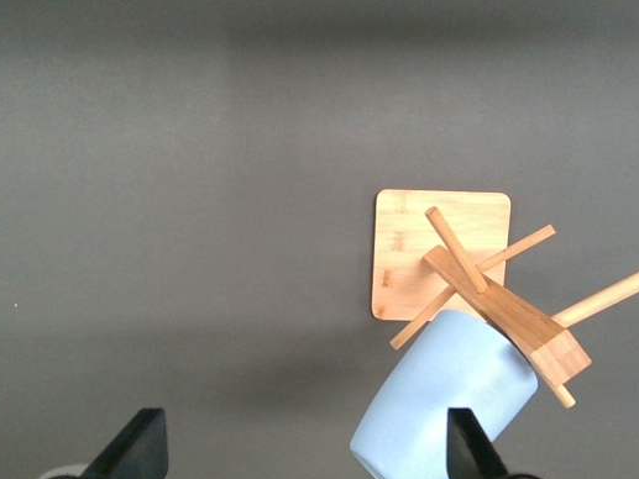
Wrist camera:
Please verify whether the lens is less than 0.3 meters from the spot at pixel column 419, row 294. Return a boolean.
False
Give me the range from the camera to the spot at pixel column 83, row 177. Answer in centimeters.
Close to 59.1 centimeters.
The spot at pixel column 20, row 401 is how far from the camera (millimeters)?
The spot at pixel column 20, row 401 sits about 627 millimeters away.
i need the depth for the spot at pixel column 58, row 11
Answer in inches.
Around 22.4 inches.
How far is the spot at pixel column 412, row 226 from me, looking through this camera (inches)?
It's roughly 22.7 inches from the lens.
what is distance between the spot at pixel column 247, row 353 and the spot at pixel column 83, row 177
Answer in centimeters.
I'd say 29.9 centimeters.
